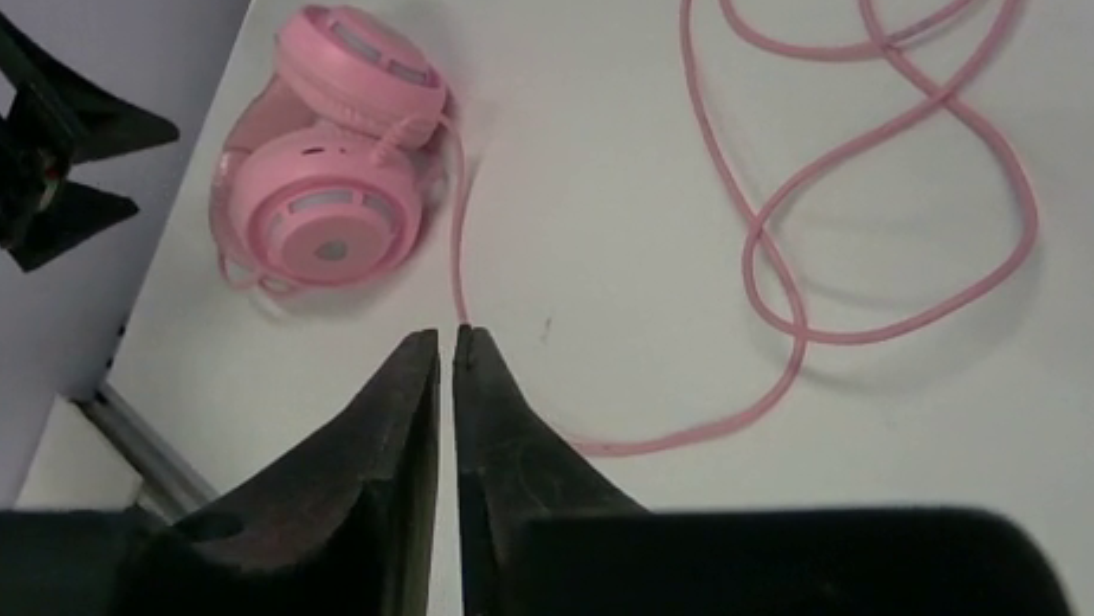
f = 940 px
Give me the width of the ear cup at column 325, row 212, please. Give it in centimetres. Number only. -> 10.2
